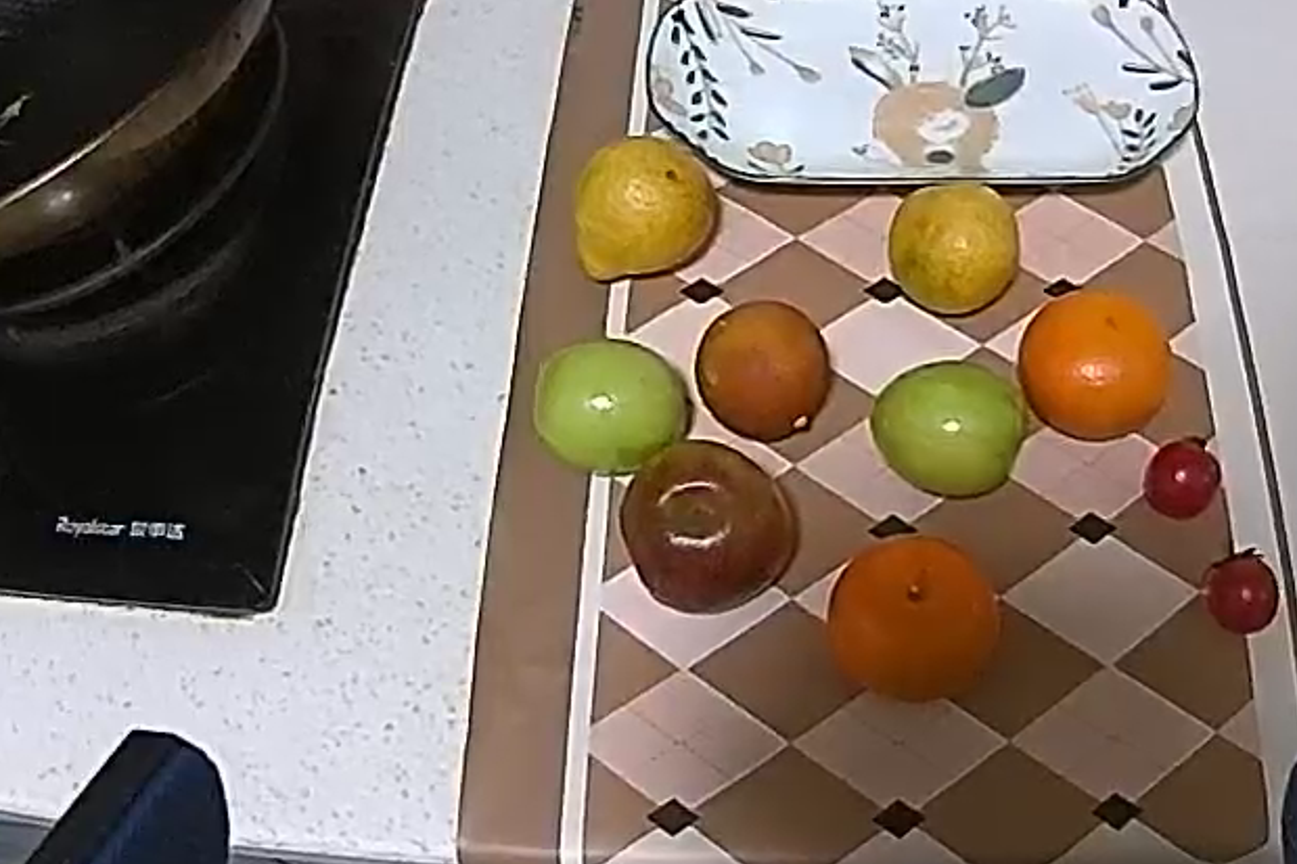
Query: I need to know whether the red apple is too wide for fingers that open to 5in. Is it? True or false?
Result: False
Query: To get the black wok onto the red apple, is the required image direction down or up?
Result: Down
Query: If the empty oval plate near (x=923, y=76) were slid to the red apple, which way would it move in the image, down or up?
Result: Down
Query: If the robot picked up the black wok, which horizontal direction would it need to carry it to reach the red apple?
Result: Right
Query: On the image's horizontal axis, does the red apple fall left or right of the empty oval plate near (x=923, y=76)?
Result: Left
